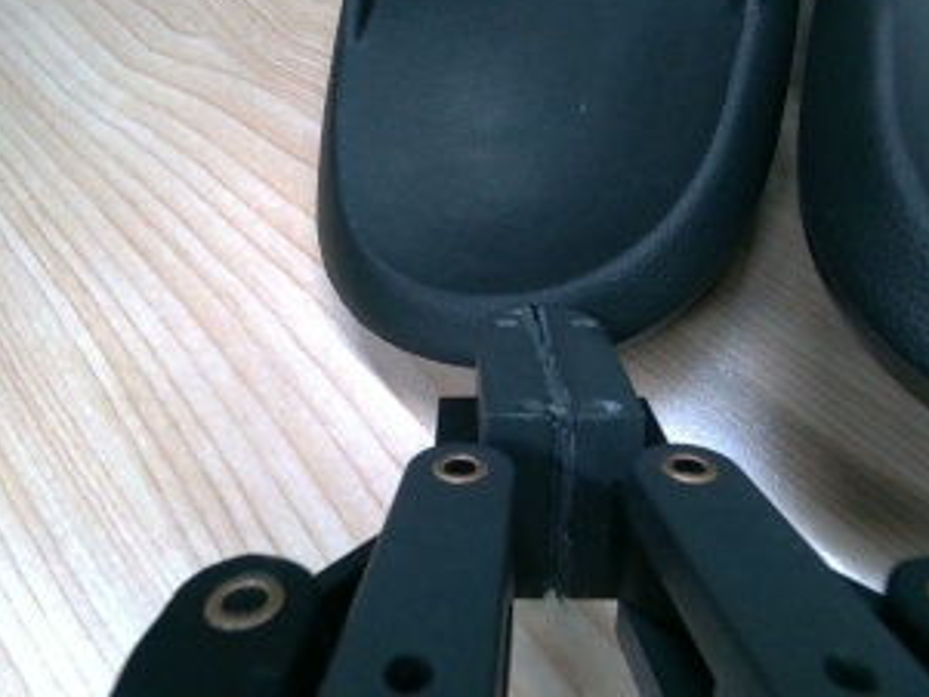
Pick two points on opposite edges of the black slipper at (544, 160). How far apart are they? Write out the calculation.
True span ~ 7.8 cm
Opposite edges: (322, 160), (770, 160)
Span in pixels = 770 - 322 = 448 px
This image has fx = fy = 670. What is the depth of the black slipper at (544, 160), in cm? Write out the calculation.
Distance = focal length * true span / span in pixels = 670 * 7.8 / 448 = 11.7 cm
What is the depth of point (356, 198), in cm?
11.9
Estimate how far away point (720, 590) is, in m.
0.06
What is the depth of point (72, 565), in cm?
12.7
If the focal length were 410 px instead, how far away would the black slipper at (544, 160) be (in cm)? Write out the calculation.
Distance = focal length * true span / span in pixels = 410 * 7.8 / 448 = 7.1 cm
